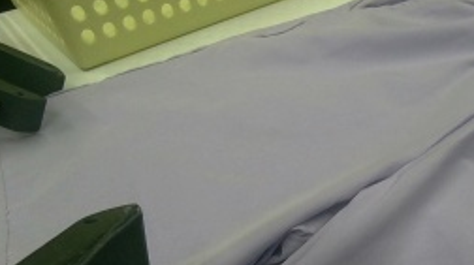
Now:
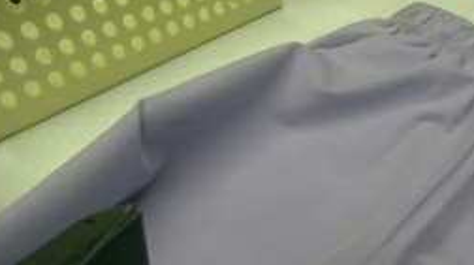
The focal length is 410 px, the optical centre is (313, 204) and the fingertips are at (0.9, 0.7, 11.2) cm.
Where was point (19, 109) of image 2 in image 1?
[116, 40]
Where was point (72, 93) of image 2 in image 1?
[159, 31]
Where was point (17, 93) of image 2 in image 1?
[117, 24]
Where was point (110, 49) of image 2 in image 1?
out of view
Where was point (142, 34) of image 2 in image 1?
out of view
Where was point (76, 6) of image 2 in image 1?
out of view
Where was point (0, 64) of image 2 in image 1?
out of view
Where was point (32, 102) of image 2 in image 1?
[127, 35]
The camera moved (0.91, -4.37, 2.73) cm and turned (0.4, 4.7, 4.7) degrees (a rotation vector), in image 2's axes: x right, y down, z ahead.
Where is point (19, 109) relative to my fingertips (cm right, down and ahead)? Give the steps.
Match in image 1: (116, 40)
Lens distortion: small
Without the rotation = (116, 40) rotated by (-0.4, -4.7, -4.7) degrees = (60, 55)
Shift in y = 55 − 109 = -54 px
Pixels from centre = 55 − 204 = -149 px
Depth = (focal length × move down − pixels from centre × move ahead) ÷ shift = (410 × (-4.37) − (-149) × 2.73) ÷ (-54) = (-1791.7 − (-406.77)) ÷ (-54) = -1384.93 ÷ (-54) = 25.6 cm
Right of the camera ≈ -18.5 cm
Down from the camera ≈ -6.0 cm
From the fingertips = (right, down, depth) − fingertips = (-18.5, -6.0, 25.6) − (0.9, 0.7, 11.2) = (-19.4, -6.7, 14.4) cm
Between the fingers? no
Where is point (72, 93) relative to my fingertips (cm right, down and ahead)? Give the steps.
Match in image 1: (159, 31)
Lens distortion: small
Without the rotation = (159, 31) rotated by (-0.4, -4.7, -4.7) degrees = (106, 43)
Shift in y = 43 − 93 = -50 px
Pixels from centre = 43 − 204 = -161 px
Depth = (focal length × move down − pixels from centre × move ahead) ÷ shift = (410 × (-4.37) − (-161) × 2.73) ÷ (-50) = (-1791.7 − (-439.53)) ÷ (-50) = -1352.17 ÷ (-50) = 27.0 cm
Right of the camera ≈ -16.0 cm
Down from the camera ≈ -7.4 cm
From the fingertips = (right, down, depth) − fingertips = (-16.0, -7.4, 27.0) − (0.9, 0.7, 11.2) = (-16.9, -8.1, 15.8) cm
Between the fingers? no
